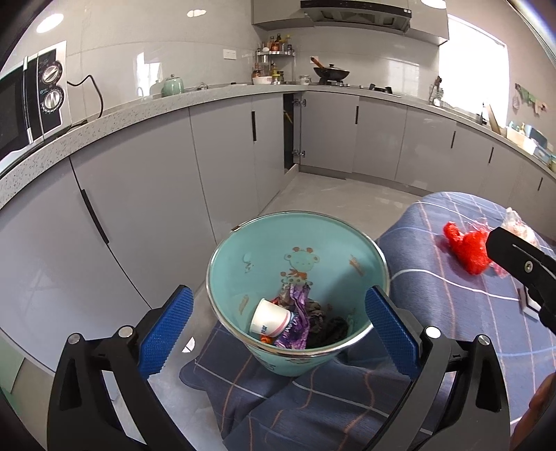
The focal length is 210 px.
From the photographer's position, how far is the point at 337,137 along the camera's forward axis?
1584 millimetres

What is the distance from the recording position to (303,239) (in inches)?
14.20

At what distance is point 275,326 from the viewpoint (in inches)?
13.31

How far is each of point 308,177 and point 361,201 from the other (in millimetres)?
543

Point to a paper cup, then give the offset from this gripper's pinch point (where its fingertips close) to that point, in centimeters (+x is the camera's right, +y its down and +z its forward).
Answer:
(269, 317), offset (-1.4, 11.9, 21.3)

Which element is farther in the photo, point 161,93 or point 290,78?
point 290,78

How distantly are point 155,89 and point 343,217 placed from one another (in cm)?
142.7

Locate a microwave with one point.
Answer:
(31, 101)

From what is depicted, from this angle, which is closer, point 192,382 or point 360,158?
point 192,382

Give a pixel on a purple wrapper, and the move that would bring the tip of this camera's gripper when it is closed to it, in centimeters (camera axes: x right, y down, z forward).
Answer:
(299, 323), offset (3.4, 11.8, 18.8)

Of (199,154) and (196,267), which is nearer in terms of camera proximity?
(199,154)

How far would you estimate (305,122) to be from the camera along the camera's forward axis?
1609 mm

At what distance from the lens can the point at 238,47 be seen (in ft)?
4.394

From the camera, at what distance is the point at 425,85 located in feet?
4.498

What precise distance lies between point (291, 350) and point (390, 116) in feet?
5.624

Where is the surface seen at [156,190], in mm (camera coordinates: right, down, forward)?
(-346, -107, 534)

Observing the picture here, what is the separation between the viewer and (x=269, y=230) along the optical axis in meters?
0.343

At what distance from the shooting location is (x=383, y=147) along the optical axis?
1487 millimetres

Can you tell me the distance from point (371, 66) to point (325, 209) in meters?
1.561

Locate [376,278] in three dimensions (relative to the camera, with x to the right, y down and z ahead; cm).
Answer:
(12.5, 6.4, 24.8)

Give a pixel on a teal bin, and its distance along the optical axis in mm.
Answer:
[313,243], 360 mm
